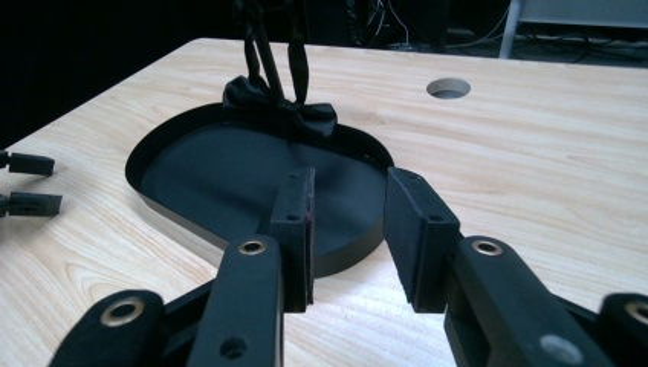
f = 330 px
Distance of the spot at column 278, row 181 from the lens?
A) 326 millimetres B) 154 millimetres
A
Give the depth of the spot at column 609, row 144 relative to the camera.
A) 922 millimetres B) 162 millimetres C) 289 millimetres D) 516 millimetres
C
What is the distance between the spot at column 450, row 101 and the spot at column 528, row 138, measured point to point?
A) 95 millimetres B) 33 millimetres C) 56 millimetres
A
Which is at a greater distance from the camera, the spot at column 528, row 138 or the spot at column 450, row 101?
A) the spot at column 528, row 138 B) the spot at column 450, row 101
B
Is it the spot at column 431, row 321 or the spot at column 427, row 95 that's closer to the camera?
A) the spot at column 427, row 95 B) the spot at column 431, row 321
B
Quick one: depth of the spot at column 48, row 207?
A) 758 millimetres B) 339 millimetres C) 507 millimetres D) 1132 millimetres
B
Checking: how far is the spot at column 431, row 321 from the spot at column 48, row 207?
A) 741 millimetres B) 380 millimetres
B
